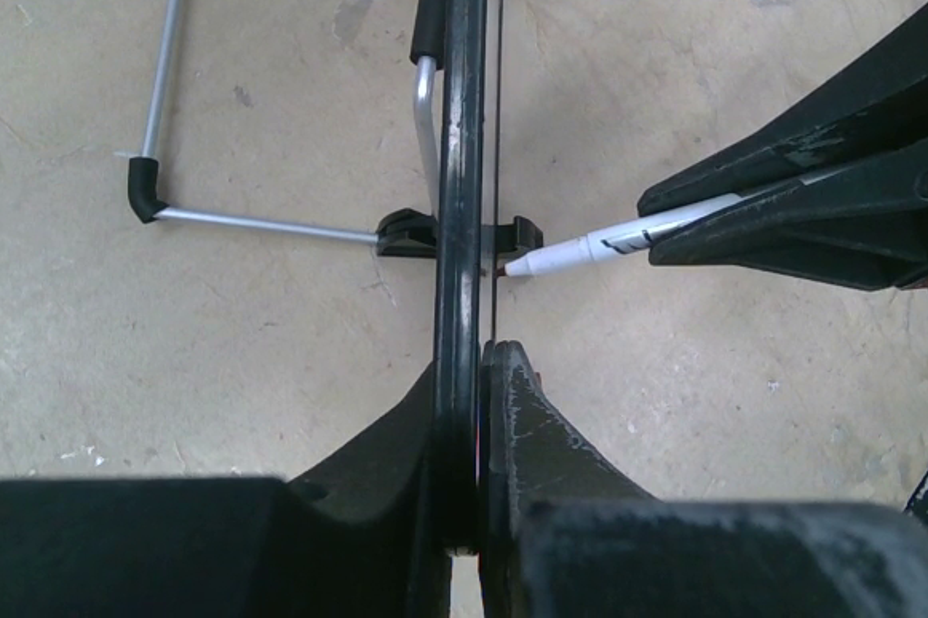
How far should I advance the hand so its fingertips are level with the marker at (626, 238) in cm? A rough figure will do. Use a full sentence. Measured along the approach axis, the fingertips are short of the marker at (626, 238) by 6 cm.
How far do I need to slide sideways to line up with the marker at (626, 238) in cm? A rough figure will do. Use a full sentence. To line the gripper up with the marker at (626, 238), it needs to move 4 cm right.
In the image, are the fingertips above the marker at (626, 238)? No.
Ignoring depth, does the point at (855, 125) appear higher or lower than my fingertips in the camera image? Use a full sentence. The point at (855, 125) is higher in the camera image.
